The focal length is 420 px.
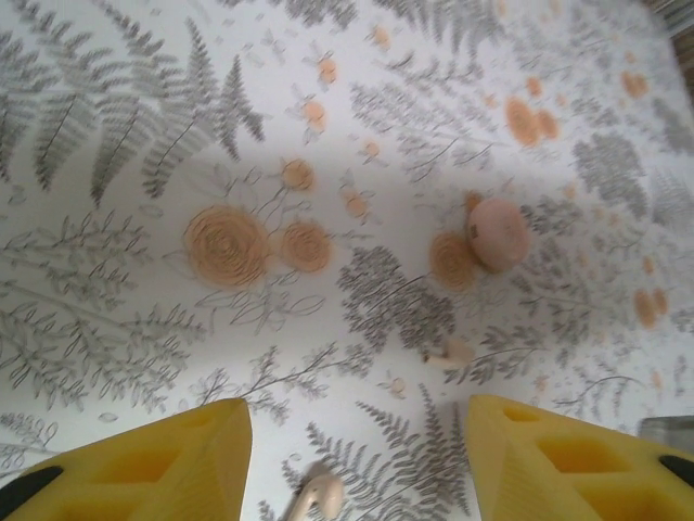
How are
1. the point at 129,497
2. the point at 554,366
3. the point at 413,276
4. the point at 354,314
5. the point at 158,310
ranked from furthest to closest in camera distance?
the point at 554,366 → the point at 413,276 → the point at 354,314 → the point at 158,310 → the point at 129,497

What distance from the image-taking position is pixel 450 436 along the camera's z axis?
0.243 m

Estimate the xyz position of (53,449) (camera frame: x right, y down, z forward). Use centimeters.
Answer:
(-10.4, 6.6, 14.7)

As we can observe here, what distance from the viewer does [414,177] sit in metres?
0.278

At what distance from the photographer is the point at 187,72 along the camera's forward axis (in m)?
0.208

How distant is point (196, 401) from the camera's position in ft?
0.574

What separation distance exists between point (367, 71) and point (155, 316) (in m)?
0.203

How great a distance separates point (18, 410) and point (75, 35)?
156 millimetres

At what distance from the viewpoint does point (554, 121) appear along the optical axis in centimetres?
40.2

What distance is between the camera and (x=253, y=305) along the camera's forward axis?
19.8 centimetres

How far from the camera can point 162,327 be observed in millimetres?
175

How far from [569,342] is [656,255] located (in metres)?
0.216

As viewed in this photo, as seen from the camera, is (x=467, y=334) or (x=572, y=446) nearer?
(x=572, y=446)

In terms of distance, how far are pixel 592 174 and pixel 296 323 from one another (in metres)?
0.360

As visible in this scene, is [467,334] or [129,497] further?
[467,334]

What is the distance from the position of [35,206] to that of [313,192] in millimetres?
125

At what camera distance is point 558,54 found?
0.443 m

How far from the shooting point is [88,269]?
0.165 meters

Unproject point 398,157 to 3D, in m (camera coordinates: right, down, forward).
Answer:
(0.031, -0.067, 0.274)

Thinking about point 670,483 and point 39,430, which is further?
point 39,430

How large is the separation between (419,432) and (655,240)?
0.396 meters

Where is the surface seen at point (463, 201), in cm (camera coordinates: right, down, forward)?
(8.0, -4.2, 30.0)

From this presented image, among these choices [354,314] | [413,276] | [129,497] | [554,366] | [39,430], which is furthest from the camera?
[554,366]
